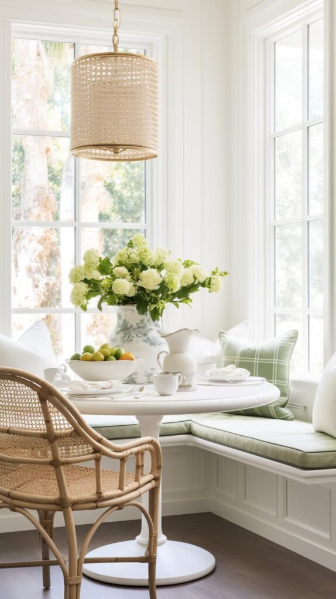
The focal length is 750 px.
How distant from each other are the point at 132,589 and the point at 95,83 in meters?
1.95

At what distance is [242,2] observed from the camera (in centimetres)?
435

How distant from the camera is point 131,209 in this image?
4.44 m

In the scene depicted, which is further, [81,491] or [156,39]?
[156,39]

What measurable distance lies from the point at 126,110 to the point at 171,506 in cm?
208

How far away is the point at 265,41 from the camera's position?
4.30 meters

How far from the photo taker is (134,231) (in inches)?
175

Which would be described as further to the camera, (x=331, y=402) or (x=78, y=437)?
(x=331, y=402)

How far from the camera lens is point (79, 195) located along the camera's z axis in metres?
4.32

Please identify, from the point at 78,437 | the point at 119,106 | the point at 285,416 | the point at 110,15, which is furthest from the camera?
the point at 110,15

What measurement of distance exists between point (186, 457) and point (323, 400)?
1.10 m

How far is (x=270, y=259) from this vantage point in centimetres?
429

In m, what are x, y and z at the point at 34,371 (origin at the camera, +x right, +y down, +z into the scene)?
(-0.65, 0.35, 3.62)

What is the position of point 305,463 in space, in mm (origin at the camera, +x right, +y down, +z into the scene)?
(508, 607, 2756)

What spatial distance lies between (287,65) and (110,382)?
7.89ft

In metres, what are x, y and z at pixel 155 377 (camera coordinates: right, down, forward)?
(-0.04, 0.27, 2.54)

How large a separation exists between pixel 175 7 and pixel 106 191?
3.83ft

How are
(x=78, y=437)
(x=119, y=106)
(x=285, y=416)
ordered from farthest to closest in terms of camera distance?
(x=285, y=416) > (x=119, y=106) > (x=78, y=437)

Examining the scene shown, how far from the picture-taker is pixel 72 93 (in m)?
2.99

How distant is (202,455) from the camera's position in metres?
3.99

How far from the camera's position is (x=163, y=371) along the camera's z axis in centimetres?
276

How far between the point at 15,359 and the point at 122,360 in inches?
43.2

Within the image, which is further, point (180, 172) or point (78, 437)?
point (180, 172)
